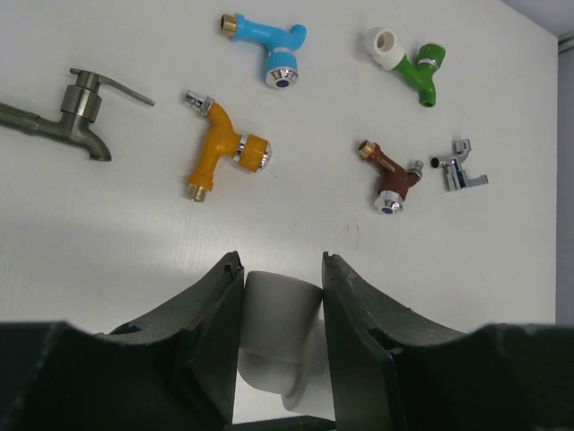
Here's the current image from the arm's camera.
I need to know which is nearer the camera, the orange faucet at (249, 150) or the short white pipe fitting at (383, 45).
the orange faucet
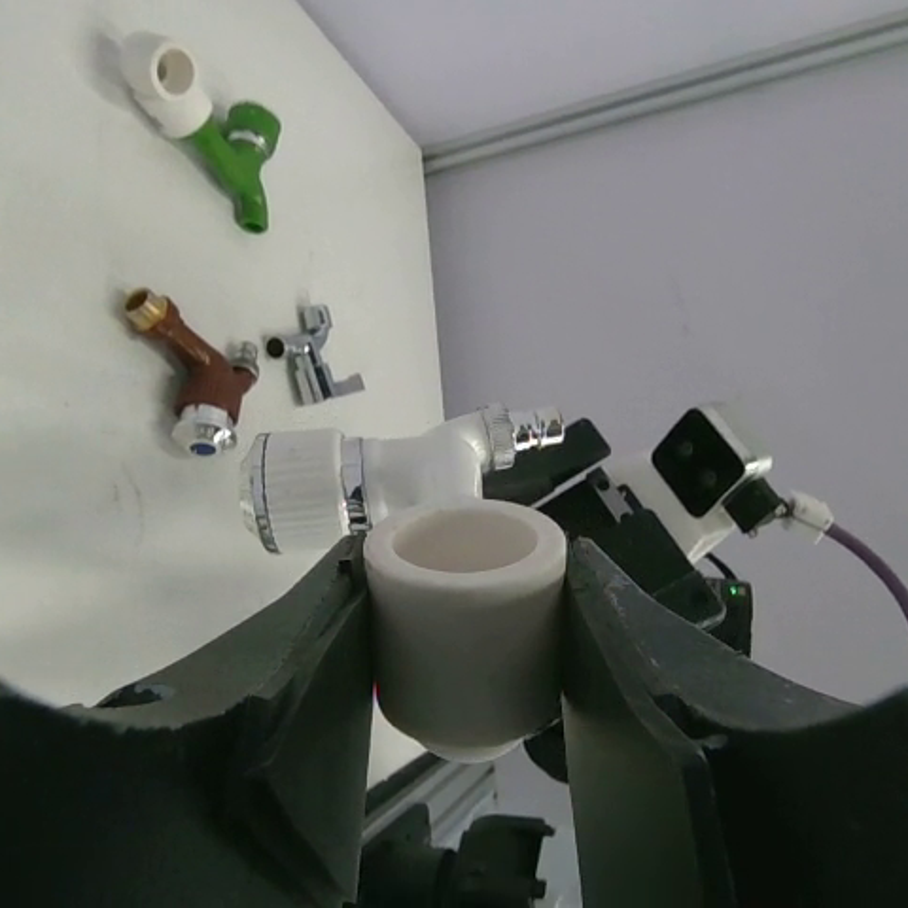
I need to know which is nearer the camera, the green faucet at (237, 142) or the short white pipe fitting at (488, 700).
the short white pipe fitting
